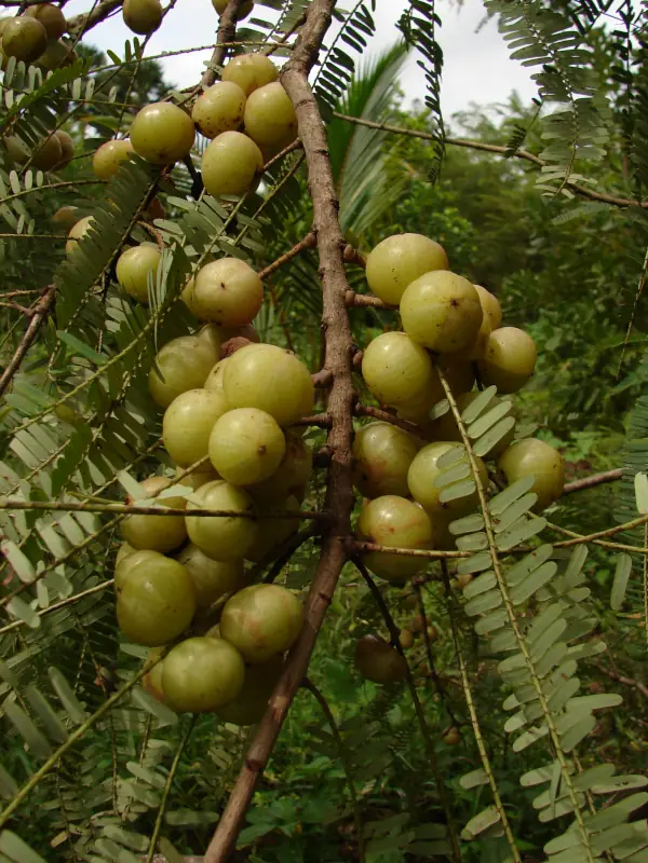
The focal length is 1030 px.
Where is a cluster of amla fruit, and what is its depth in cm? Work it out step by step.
Pixel: (231, 482)
Edge pixels: (202, 709), (238, 262)
Size in the image = sqrt((238 - 202)**2 + (709 - 262)**2) = 448 px
Actual size ~ 14.3 cm
Depth = focal length * actual size / size in the image = 1030 * 14.3 / 448 = 32.9 cm
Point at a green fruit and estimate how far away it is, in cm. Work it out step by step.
Pixel: (269, 382)
Edge pixels: (227, 364), (313, 402)
Size in the image = sqrt((313 - 227)**2 + (402 - 364)**2) = 94 px
Actual size ~ 3.1 cm
Depth = focal length * actual size / size in the image = 1030 * 3.1 / 94 = 34.0 cm
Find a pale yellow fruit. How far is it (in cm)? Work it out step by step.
Pixel: (402, 264)
Edge pixels: (368, 284), (437, 243)
Size in the image = sqrt((437 - 368)**2 + (284 - 243)**2) = 80 px
Actual size ~ 3.0 cm
Depth = focal length * actual size / size in the image = 1030 * 3.0 / 80 = 38.6 cm
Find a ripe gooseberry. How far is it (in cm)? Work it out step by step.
Pixel: (156, 601)
Edge pixels: (140, 643), (171, 558)
Size in the image = sqrt((171 - 140)**2 + (643 - 558)**2) = 90 px
Actual size ~ 2.7 cm
Depth = focal length * actual size / size in the image = 1030 * 2.7 / 90 = 30.9 cm
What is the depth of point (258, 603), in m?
0.310
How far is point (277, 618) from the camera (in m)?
0.307
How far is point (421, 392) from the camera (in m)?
0.365
